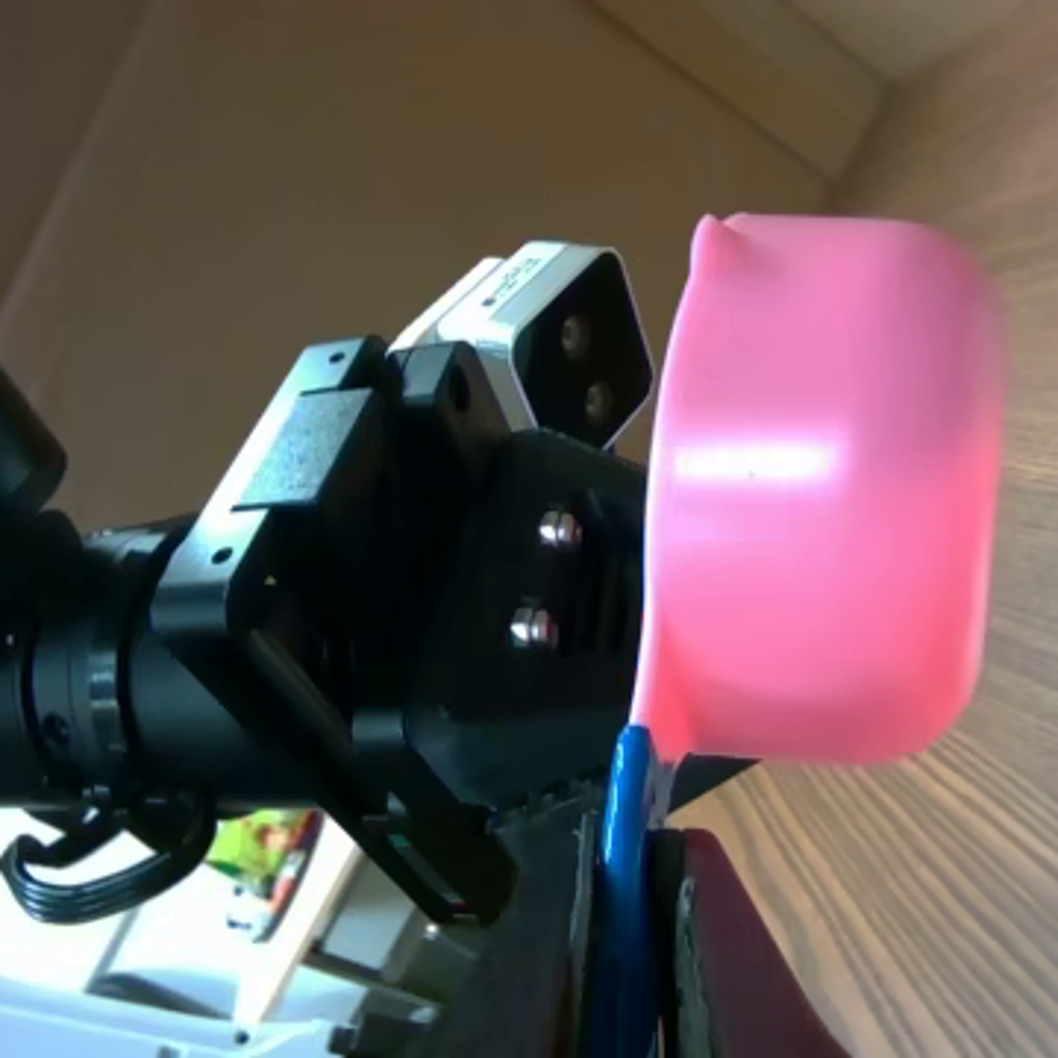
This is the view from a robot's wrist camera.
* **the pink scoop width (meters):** 0.037
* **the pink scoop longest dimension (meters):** 0.064
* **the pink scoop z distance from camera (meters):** 0.101
